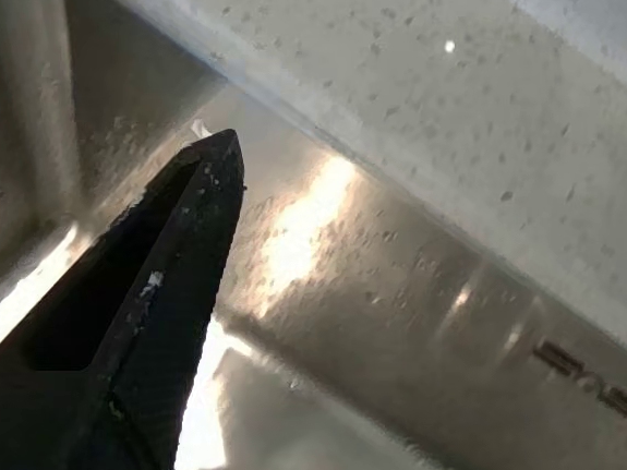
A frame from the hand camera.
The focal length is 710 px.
### The point at (591, 290) is how far from the camera in cm?
23.1

### From the camera's point of view, how much farther is the point at (276, 112) than the point at (181, 296) in cm?
14.1

### What distance is there between the point at (181, 296) and the point at (304, 363) in cm?
32.1

### Find the distance between the point at (256, 1) and the camera. (in cm)
23.9

